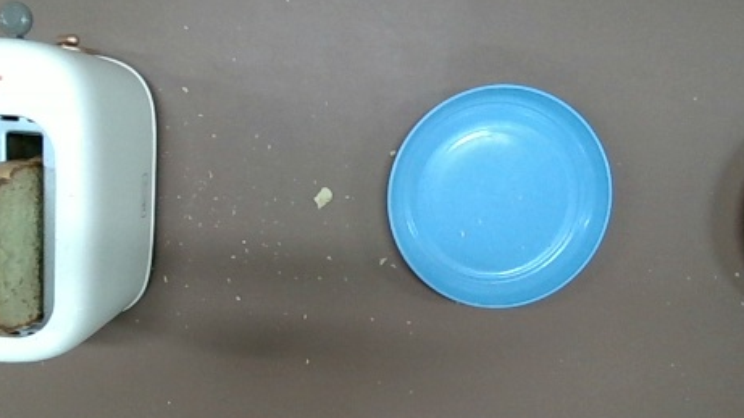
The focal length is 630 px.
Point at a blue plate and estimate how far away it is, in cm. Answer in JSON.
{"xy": [501, 194], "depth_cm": 56.7}
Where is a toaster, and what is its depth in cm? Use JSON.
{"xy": [66, 105], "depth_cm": 40.8}
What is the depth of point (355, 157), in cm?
57.1
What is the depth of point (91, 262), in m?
0.434
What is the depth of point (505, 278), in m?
0.574
